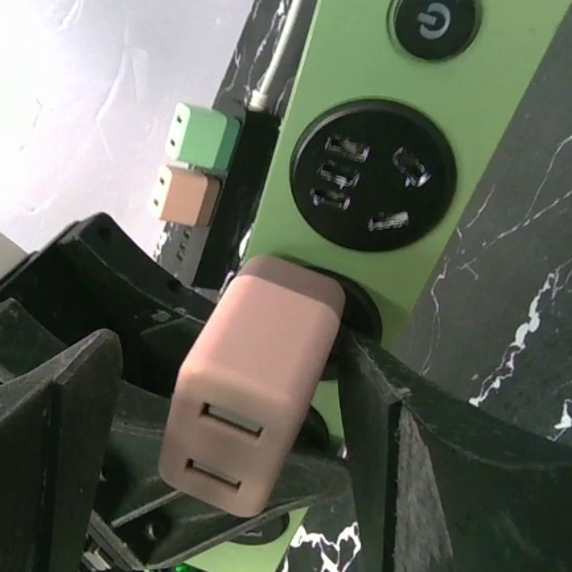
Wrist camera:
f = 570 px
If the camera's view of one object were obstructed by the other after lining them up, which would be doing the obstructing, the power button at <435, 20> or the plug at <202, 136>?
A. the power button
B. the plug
A
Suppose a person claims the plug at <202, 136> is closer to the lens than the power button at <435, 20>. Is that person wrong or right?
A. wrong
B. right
A
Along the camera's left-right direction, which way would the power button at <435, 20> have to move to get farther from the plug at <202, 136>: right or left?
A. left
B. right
B
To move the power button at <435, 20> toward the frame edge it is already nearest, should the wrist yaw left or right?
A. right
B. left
B
